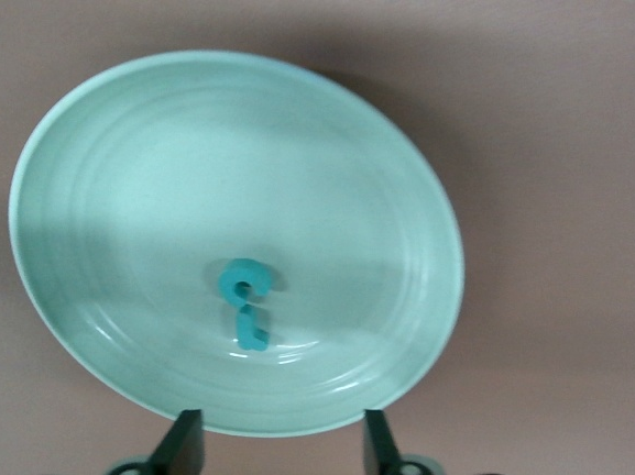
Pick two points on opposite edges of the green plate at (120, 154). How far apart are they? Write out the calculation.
Physical span: about 19.0 cm
Opposite edges: (14, 175), (458, 312)
Span in the image = sqrt((458 - 14)^2 + (312 - 175)^2) = 465 px
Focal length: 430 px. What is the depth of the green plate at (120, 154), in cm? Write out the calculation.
Depth = focal length * physical span / span in the image = 430 * 19.0 / 465 = 17.6 cm
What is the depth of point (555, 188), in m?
0.180
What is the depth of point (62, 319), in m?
0.213
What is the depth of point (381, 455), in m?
0.123
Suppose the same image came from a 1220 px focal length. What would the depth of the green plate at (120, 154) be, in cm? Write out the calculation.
Depth = focal length * physical span / span in the image = 1220 * 19.0 / 465 = 49.8 cm
